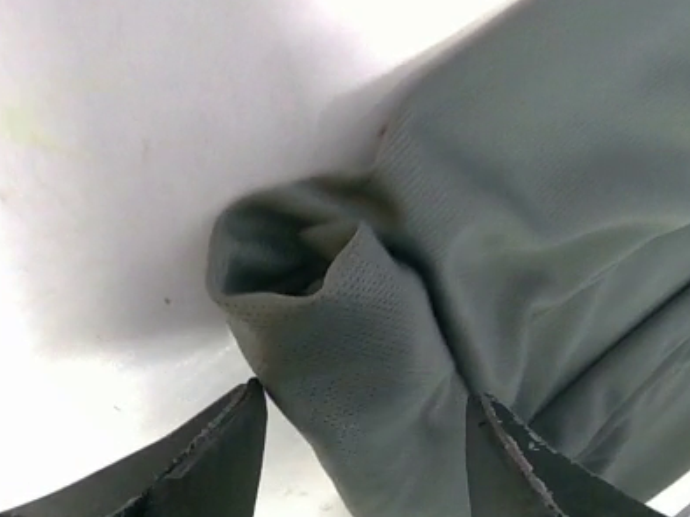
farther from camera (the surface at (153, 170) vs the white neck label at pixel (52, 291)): No white neck label in this image
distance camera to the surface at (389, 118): 6.1 inches
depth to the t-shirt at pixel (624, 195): 7.2 inches
